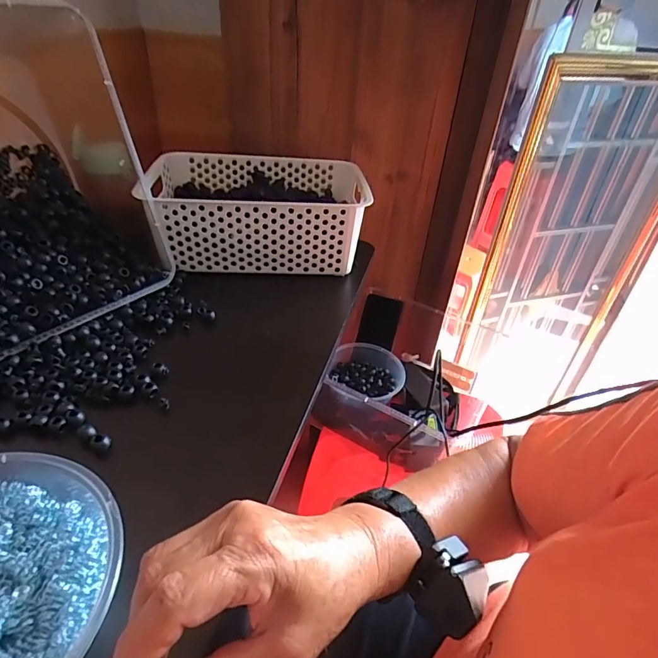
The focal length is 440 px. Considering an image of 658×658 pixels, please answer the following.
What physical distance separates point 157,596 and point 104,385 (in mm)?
291

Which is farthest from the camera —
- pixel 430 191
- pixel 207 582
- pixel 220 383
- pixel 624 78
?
pixel 430 191

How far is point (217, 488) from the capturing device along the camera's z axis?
57.7 cm

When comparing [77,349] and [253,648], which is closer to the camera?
[253,648]

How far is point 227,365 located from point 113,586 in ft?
1.098

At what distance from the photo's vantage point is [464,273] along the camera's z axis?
1.617 metres

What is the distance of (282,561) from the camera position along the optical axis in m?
0.199

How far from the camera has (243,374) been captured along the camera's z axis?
23.29 inches

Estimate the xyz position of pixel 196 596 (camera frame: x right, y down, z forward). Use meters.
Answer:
(-0.054, 0.109, 0.178)

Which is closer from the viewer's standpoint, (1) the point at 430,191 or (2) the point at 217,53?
(2) the point at 217,53

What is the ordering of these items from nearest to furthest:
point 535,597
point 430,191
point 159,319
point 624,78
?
point 535,597, point 159,319, point 624,78, point 430,191

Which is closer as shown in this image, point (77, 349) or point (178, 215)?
point (77, 349)

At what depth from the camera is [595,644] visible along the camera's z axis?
18.8 centimetres

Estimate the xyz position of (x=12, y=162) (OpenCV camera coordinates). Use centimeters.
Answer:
(-37.6, -19.7, 51.9)

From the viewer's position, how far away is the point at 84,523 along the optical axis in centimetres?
30.2

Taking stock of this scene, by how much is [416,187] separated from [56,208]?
57.2cm

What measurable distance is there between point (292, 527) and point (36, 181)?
21.33 inches

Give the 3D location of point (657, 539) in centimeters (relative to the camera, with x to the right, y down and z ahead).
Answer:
(14.3, 9.2, 19.0)

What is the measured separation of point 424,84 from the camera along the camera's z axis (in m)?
0.773

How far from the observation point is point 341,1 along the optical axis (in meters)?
0.624

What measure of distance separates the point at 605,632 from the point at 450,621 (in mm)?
79

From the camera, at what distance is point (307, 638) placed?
20.2cm

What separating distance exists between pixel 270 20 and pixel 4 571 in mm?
688
